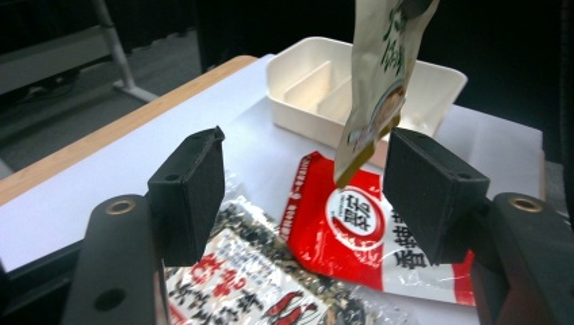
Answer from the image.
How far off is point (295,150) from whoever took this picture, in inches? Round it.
Roughly 16 inches.
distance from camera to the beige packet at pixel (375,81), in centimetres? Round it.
Roughly 20 centimetres.
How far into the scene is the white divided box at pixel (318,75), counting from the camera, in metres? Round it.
Roughly 0.45 metres.
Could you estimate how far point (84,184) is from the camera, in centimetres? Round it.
Roughly 35 centimetres.
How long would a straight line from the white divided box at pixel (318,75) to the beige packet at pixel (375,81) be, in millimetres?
Roughly 262 millimetres.
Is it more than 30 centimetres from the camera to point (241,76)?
Yes.
